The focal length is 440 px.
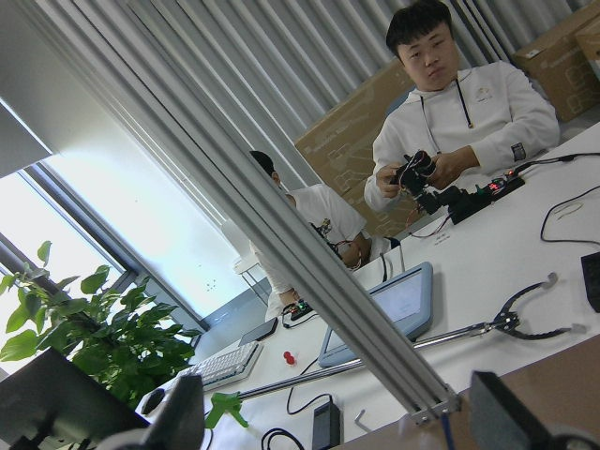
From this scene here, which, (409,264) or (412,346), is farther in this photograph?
(409,264)

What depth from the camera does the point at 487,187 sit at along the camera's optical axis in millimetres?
1128

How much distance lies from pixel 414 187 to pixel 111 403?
0.923 metres

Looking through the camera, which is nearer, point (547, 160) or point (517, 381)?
point (517, 381)

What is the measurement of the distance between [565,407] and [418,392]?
16.7 cm

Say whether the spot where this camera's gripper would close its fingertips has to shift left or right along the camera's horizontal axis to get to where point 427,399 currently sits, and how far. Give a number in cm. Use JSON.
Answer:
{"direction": "right", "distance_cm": 15.4}

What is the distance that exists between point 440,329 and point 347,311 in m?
0.399

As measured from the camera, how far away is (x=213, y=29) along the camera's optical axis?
323.2 centimetres

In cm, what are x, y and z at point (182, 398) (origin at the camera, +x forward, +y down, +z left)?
(12.7, 5.1, 3.5)

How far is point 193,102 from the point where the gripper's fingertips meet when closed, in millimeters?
373

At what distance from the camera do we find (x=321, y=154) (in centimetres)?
298.7

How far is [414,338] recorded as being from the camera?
34.31 inches

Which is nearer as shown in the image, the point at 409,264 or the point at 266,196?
the point at 266,196

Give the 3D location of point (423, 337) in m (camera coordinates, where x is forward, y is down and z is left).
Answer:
(0.865, 0.222, -0.240)

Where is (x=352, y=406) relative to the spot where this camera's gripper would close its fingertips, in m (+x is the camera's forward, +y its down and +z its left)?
(0.683, 0.293, -0.087)

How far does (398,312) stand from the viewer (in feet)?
3.056

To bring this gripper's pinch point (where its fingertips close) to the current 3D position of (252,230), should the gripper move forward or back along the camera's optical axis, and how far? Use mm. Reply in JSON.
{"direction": "forward", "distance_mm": 345}

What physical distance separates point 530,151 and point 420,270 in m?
0.604

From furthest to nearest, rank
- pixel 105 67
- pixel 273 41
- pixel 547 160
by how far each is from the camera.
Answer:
1. pixel 273 41
2. pixel 547 160
3. pixel 105 67

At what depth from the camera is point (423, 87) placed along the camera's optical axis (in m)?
1.469

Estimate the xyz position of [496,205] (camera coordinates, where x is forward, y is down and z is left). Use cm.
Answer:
(107.2, -4.7, -47.8)

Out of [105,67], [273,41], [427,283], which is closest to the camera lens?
[105,67]

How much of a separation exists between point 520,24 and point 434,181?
2275 mm

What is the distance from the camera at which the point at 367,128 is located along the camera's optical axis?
290.1cm

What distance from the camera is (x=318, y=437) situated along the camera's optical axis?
794 mm

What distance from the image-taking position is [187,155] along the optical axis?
1.585 ft

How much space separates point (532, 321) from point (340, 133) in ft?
7.688
